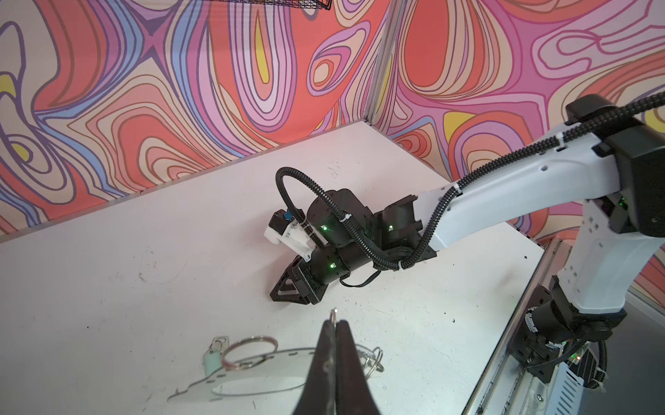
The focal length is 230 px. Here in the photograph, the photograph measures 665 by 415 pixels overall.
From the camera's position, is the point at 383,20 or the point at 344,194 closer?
the point at 344,194

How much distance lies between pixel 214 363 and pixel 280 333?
0.10 meters

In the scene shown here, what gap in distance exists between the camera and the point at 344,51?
744mm

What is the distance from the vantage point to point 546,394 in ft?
1.31

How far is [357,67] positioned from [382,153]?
0.30 meters

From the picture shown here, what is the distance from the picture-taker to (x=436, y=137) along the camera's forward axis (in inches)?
32.17

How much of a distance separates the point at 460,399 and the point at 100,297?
624 mm

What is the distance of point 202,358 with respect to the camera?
0.36 m

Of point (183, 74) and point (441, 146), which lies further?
point (441, 146)

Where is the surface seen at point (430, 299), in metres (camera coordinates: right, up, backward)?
(0.199, -0.187, -0.484)

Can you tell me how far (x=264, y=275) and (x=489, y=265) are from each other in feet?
1.72

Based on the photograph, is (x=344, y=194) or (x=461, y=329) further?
(x=461, y=329)

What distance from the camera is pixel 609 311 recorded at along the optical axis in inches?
13.89

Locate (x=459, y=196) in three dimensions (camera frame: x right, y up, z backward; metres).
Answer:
(0.149, 0.009, -0.278)

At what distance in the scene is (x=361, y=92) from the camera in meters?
0.91

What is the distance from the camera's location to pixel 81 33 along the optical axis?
0.39 m

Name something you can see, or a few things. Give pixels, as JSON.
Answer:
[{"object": "coppery ring", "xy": [248, 353]}]

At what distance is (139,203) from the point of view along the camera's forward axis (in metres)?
0.53
